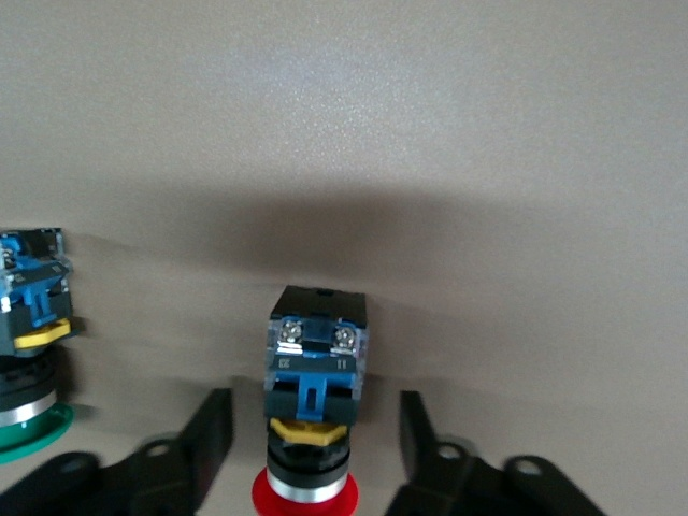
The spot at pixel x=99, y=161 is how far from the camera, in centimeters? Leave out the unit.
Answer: 14.6
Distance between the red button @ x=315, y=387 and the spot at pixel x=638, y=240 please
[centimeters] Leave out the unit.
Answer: 12.5
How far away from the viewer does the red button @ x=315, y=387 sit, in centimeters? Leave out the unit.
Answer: 12.8
